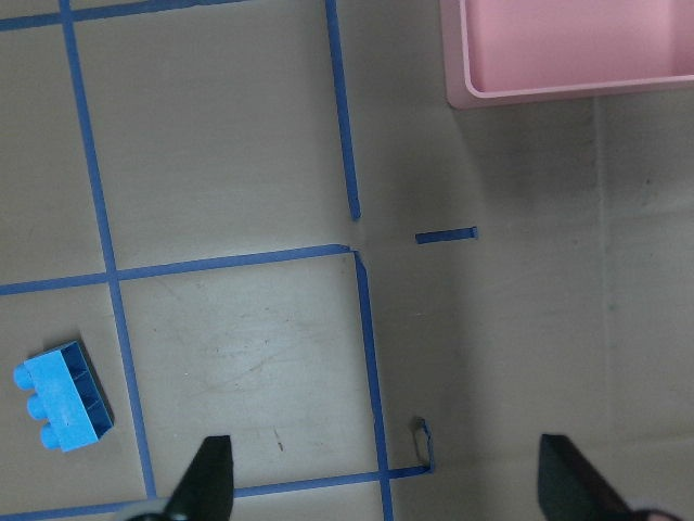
Distance the end effector must still advance to draw level with the blue block at (66, 398)? Tell me briefly.
29.9 centimetres forward.
Before grasping the blue block at (66, 398), should you move the gripper right? (yes/no)
no
